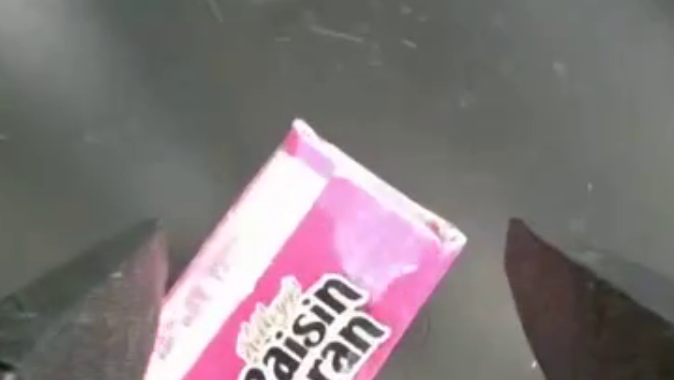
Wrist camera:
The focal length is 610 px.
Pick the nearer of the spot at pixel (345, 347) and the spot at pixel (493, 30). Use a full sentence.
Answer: Comparing the spot at pixel (345, 347) and the spot at pixel (493, 30), the smaller distance from the camera belongs to the spot at pixel (345, 347).
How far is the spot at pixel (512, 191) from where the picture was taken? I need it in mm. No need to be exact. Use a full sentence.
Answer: Looking through the camera, the spot at pixel (512, 191) is about 251 mm away.
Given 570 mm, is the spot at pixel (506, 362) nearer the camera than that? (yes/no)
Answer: yes
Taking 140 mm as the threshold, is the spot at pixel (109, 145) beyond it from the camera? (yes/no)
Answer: yes
